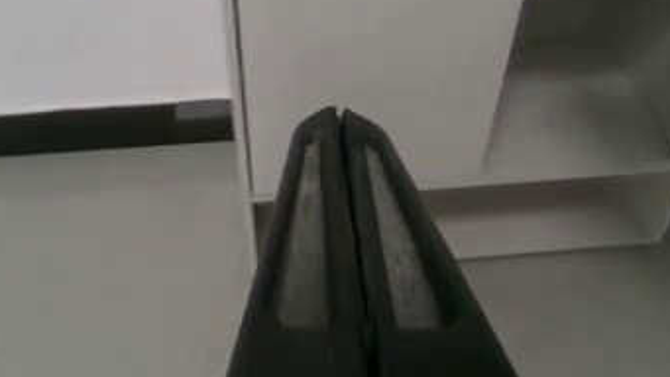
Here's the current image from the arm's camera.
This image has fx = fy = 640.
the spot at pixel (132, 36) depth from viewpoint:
75.9 centimeters.
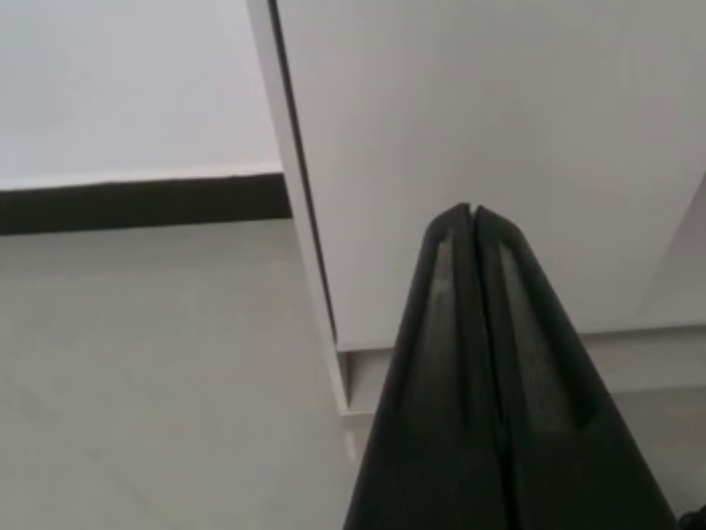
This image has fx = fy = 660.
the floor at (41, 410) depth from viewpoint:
63.7 centimeters.
